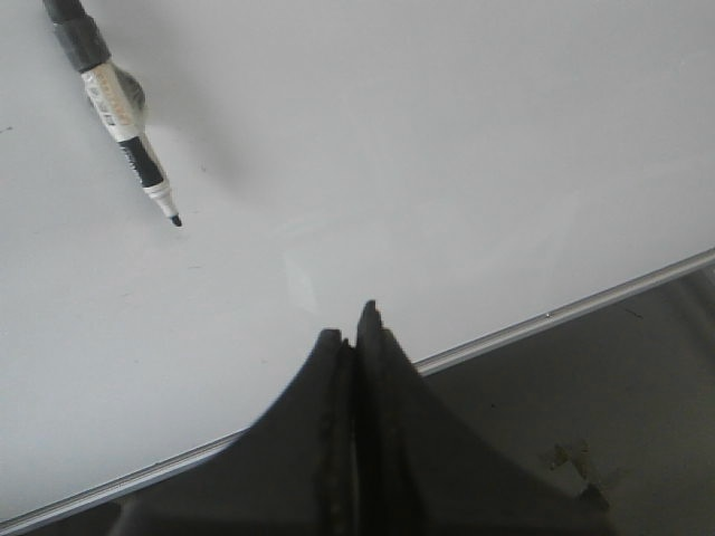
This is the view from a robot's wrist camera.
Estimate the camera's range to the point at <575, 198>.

I'd say 43.2 cm.

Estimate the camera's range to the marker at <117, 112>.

I'd say 28.8 cm.

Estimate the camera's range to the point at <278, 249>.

I'd say 38.0 cm.

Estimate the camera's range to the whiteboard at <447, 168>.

I'd say 38.9 cm.

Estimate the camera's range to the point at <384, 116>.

I'd say 35.9 cm.

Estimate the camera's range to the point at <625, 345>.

I'd say 119.3 cm.

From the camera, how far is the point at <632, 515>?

That's 102.8 cm.

